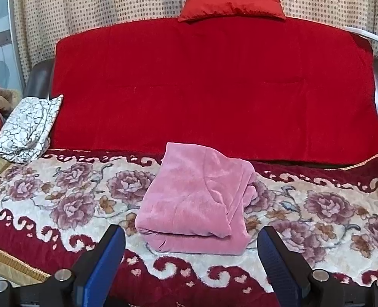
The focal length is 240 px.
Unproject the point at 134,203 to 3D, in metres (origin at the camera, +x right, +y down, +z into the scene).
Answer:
(-0.132, 0.120, 0.547)

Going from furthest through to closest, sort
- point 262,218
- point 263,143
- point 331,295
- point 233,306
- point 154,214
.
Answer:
point 263,143
point 262,218
point 154,214
point 233,306
point 331,295

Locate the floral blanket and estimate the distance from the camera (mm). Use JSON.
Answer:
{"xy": [356, 212], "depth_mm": 461}

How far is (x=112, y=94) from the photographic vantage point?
2.774ft

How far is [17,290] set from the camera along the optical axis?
0.066m

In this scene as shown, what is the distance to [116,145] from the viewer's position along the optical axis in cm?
81.0

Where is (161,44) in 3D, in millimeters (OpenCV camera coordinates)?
(-103, -411, 811)

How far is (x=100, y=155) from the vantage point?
761 mm

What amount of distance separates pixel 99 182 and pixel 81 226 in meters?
0.155

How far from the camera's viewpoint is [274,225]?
1.494 feet

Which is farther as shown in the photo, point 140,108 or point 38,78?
point 38,78

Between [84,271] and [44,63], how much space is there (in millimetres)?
1414

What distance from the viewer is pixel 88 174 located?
66.2cm

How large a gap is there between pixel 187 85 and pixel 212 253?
0.579 m

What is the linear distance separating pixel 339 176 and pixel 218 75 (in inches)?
20.26

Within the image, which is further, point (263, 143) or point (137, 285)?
point (263, 143)

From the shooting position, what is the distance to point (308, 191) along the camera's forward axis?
551mm

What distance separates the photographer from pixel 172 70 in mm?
804
